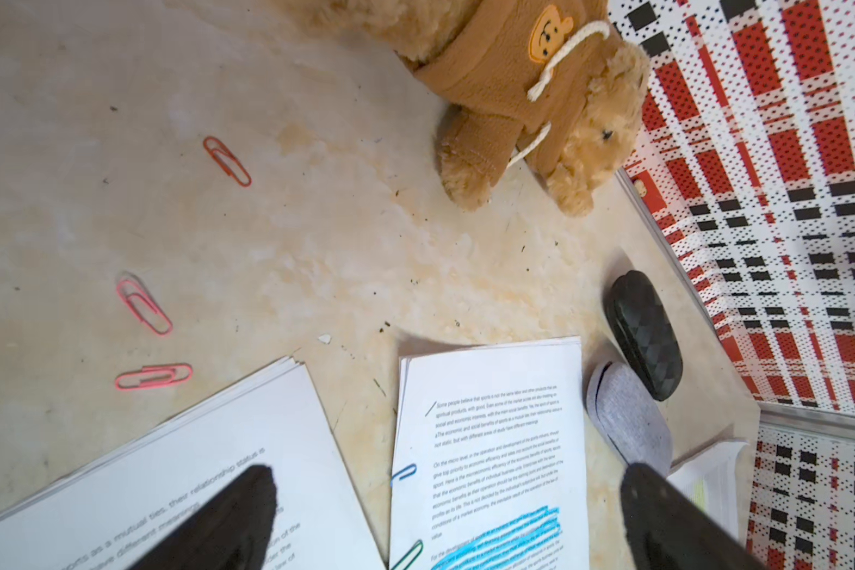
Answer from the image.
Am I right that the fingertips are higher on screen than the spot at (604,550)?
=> yes
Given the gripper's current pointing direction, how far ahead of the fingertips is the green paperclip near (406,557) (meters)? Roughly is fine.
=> about 0.07 m
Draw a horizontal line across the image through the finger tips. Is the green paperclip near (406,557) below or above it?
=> below
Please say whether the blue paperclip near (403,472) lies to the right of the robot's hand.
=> no
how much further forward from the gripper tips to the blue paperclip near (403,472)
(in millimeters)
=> about 99 mm
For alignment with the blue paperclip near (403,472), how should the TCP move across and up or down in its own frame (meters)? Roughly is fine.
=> 0.03 m left, 0.13 m down
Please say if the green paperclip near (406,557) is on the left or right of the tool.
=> left
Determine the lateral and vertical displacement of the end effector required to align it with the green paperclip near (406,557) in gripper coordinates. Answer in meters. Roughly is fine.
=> 0.03 m left, 0.17 m down
